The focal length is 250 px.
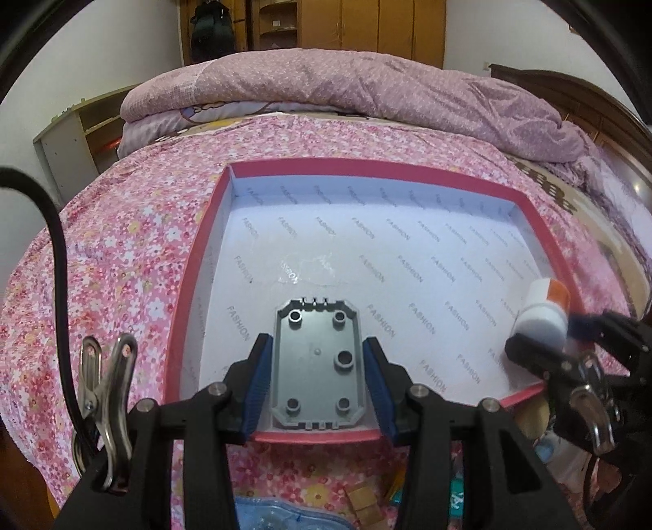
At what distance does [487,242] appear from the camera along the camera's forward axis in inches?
6.90

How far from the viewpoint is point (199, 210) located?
0.176m

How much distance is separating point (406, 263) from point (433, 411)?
0.360 feet

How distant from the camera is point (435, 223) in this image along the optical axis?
182 millimetres

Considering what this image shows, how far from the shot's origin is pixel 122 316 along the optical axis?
0.432 ft

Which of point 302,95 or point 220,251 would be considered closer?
point 220,251

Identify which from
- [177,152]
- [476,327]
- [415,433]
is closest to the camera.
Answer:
[415,433]

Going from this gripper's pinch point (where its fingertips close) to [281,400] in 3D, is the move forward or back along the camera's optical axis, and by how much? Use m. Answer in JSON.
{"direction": "back", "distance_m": 0.024}

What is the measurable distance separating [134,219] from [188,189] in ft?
0.194

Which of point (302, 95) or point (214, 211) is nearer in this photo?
point (214, 211)

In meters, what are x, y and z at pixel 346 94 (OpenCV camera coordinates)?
(0.078, -0.465, 0.502)

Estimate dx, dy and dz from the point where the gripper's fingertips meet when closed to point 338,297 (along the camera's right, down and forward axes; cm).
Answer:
(1.3, -2.4, 1.1)

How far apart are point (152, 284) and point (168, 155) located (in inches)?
11.69

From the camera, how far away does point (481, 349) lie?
5.00 inches

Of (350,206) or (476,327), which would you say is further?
(350,206)

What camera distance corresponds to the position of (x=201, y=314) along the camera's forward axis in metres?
0.126

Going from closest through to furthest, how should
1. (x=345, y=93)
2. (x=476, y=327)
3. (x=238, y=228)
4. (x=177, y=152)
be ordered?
(x=476, y=327) → (x=238, y=228) → (x=177, y=152) → (x=345, y=93)

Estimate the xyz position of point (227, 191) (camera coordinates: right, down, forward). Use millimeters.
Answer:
(-66, -65, 171)

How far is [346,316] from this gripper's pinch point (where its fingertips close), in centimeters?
2.2

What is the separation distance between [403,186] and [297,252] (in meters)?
0.104

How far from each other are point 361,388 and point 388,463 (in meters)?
0.045

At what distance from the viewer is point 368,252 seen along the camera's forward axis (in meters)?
0.162

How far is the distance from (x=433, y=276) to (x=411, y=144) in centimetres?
28.5

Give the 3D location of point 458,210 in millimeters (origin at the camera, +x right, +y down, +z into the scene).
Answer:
(129, -62, 194)

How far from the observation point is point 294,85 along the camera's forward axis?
487 mm

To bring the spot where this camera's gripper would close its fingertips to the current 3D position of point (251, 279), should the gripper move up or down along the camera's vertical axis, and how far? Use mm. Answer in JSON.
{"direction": "up", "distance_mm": 34}

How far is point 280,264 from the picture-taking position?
15.4 cm
